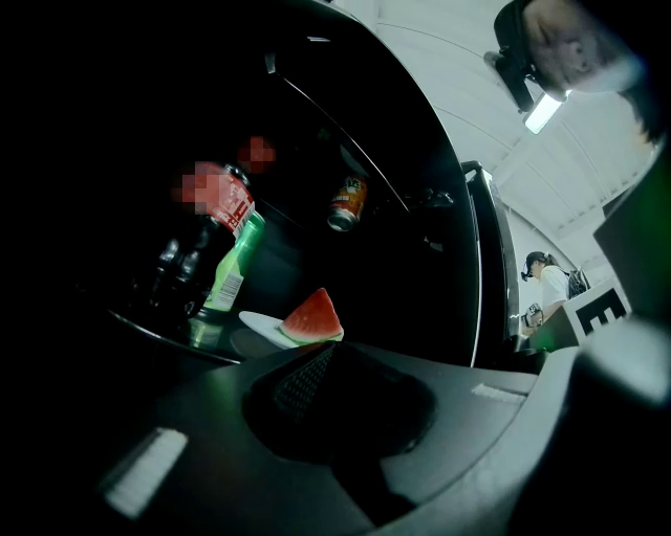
In the real scene, the spot at pixel (197,311) and the spot at pixel (317,350) are separated by 8.9 centimetres, point to point.
In the real scene, the spot at pixel (273,284) and the spot at pixel (197,186) are separated by 25.7 centimetres, point to point.
In the real scene, the spot at pixel (444,136) and the spot at pixel (472,356) are separated by 32.1 centimetres, point to point.
Out of the spot at pixel (273,284) and the spot at pixel (317,350), the one further from the camera is the spot at pixel (273,284).
Relative to the camera, the spot at pixel (197,311) sits at a depth of 8.9 centimetres.
